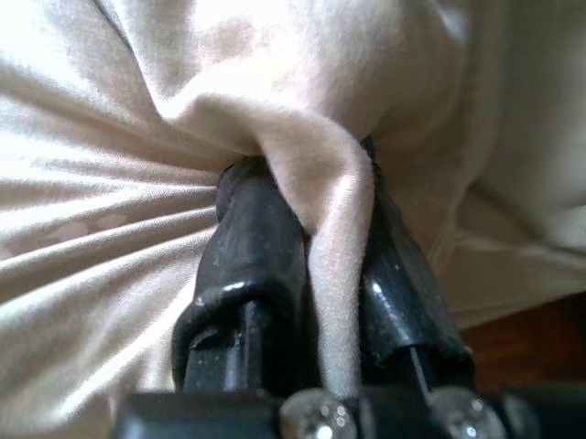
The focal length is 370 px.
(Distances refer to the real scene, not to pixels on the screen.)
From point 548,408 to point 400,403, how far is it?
0.021m

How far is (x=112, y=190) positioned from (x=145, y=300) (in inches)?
1.10

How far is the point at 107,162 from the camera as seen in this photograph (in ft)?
0.290

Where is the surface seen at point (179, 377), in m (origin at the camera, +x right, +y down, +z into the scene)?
(-0.019, 0.028, 0.063)

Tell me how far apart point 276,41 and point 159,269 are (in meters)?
0.060

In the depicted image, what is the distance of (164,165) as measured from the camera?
0.290ft

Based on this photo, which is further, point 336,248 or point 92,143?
point 92,143

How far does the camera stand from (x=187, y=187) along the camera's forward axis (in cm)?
8.9

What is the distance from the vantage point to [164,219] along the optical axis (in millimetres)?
90

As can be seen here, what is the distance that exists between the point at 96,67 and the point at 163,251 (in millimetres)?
44

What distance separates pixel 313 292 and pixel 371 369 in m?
0.014

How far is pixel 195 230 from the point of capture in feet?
0.299

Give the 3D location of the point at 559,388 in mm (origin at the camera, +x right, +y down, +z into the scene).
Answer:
(42, 27, 57)

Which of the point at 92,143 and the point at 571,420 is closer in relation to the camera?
the point at 571,420

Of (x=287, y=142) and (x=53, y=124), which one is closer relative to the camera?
(x=287, y=142)

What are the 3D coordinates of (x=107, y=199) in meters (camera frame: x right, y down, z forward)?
(-0.045, -0.003, 0.089)

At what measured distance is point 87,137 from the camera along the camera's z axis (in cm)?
8.8

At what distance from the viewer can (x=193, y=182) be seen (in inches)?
3.49

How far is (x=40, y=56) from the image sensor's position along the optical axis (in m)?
0.080

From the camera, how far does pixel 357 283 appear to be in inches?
2.16
